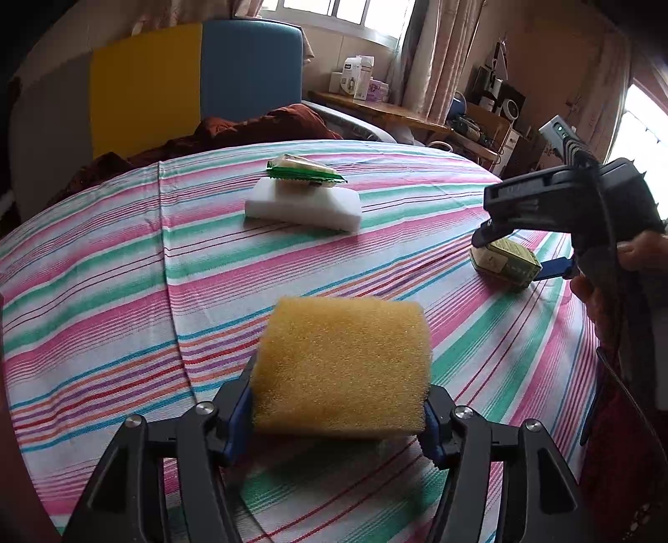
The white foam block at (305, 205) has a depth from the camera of 194 millimetres.
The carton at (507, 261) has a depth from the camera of 196 millimetres.
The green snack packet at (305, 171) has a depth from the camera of 190 millimetres.
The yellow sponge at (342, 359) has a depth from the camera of 92 millimetres.
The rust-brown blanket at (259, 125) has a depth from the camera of 393 millimetres.
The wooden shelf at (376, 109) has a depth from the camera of 746 millimetres.
